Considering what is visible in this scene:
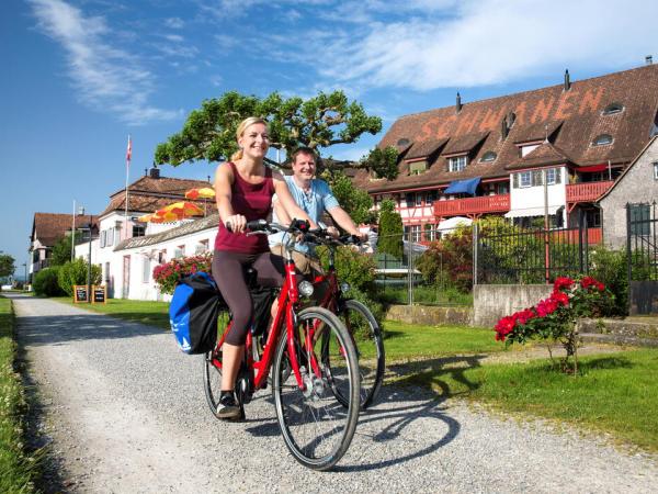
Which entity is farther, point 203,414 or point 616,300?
point 616,300

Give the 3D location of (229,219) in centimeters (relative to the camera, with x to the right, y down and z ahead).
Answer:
(-56, -16, 342)

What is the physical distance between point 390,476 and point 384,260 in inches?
415

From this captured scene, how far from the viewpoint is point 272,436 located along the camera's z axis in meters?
3.83

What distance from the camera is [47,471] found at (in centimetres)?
310

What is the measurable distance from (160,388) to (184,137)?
21935mm

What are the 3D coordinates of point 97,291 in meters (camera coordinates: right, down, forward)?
(-10.37, 1.99, 27.33)

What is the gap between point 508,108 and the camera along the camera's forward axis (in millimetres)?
44781

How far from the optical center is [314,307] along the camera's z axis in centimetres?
344

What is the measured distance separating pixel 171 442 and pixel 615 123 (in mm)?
39301

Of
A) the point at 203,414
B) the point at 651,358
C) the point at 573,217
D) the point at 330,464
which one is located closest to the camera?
the point at 330,464

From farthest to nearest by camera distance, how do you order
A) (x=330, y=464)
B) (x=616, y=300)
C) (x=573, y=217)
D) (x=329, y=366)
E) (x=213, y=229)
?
(x=573, y=217) → (x=213, y=229) → (x=616, y=300) → (x=329, y=366) → (x=330, y=464)

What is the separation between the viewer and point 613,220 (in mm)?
31984

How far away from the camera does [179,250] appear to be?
82.6 feet

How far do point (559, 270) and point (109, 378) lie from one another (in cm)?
736

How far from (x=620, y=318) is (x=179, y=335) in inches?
267

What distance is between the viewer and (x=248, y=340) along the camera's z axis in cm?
391

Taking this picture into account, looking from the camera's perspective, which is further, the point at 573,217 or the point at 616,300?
the point at 573,217

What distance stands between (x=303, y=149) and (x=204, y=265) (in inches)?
387

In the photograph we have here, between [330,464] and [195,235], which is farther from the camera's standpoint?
[195,235]

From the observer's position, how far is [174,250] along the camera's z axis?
25.6m

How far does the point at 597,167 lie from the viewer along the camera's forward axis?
3616 centimetres

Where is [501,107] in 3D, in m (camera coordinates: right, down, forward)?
(12.82, -10.38, 45.34)
